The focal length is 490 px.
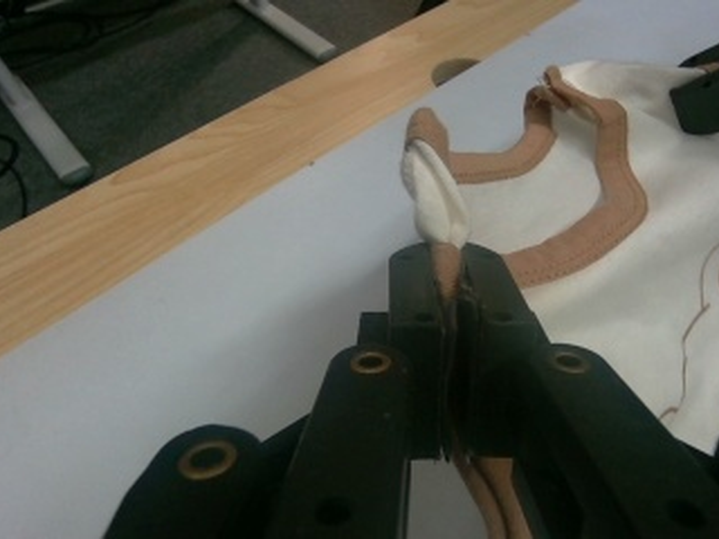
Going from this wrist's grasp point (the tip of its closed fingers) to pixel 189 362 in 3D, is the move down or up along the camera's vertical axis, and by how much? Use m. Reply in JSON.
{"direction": "down", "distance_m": 0.031}

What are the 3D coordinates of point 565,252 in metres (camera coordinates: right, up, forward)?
(0.068, 0.006, 0.157)

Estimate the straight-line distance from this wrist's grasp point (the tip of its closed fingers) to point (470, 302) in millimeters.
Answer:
26

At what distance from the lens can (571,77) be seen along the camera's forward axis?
7.14 inches

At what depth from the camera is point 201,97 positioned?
1392mm

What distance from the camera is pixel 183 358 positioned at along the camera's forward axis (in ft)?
0.68

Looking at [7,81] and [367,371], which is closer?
[367,371]

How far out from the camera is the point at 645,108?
0.18 m

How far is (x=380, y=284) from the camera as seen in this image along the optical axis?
220mm

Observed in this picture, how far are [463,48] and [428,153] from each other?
296 millimetres

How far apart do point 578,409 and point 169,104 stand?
4.936 feet

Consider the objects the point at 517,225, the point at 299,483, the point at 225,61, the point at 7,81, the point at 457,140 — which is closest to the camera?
the point at 299,483

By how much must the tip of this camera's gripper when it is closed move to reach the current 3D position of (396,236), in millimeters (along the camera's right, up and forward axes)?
(0, 23, 124)

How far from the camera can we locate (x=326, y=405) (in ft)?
0.21

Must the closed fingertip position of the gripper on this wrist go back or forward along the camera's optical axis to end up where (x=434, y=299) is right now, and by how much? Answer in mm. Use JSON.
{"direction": "back", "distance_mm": 25}

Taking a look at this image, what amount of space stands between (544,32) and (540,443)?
35.9 centimetres

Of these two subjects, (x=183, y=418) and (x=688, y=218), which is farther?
(x=183, y=418)

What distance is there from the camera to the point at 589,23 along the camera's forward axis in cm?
34.9

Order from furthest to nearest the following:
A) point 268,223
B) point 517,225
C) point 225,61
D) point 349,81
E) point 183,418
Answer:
point 225,61 → point 349,81 → point 268,223 → point 183,418 → point 517,225

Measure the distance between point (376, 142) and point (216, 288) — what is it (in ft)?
0.40

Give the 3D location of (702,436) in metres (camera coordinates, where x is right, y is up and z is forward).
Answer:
(0.126, -0.062, 0.169)

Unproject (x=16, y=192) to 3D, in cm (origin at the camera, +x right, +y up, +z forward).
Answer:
(-80.5, 18.3, 120.6)

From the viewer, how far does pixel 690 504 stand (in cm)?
4.6

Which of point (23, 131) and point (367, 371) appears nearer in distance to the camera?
point (367, 371)

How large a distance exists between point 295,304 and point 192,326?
0.146 ft

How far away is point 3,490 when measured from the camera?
7.09 inches

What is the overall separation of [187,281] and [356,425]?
0.19 meters
